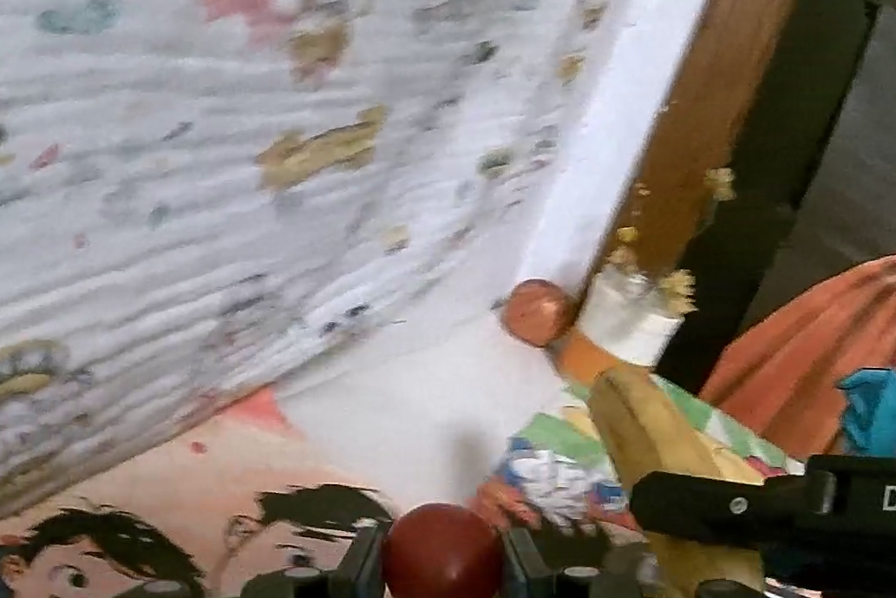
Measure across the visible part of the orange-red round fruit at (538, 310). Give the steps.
Real size: about 6.0 cm
Endpoints: (522, 340), (554, 284)
Size in the image = sqrt((554 - 522)^2 + (340 - 284)^2) = 64 px
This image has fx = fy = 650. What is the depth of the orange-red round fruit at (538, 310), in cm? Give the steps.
Depth = focal length * real size / size in the image = 650 * 6.0 / 64 = 60.9 cm
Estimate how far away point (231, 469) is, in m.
0.30
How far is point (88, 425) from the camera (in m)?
0.20
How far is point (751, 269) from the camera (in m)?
0.75
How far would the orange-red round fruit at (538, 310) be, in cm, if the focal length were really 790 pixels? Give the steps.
Depth = focal length * real size / size in the image = 790 * 6.0 / 64 = 74.1 cm
